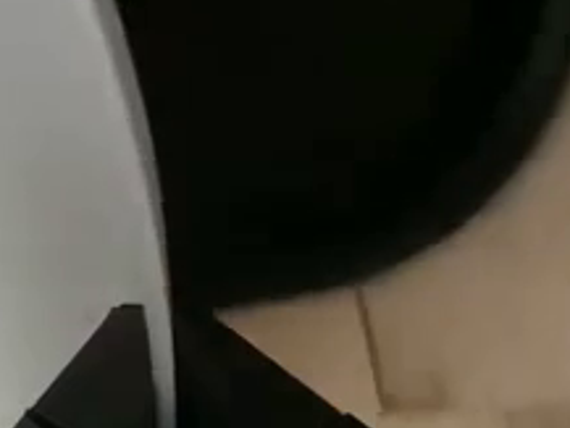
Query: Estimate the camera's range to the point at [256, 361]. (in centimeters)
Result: About 9.0 centimeters.
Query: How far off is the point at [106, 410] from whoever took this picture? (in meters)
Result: 0.074 meters or so.
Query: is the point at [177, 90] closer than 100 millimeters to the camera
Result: No
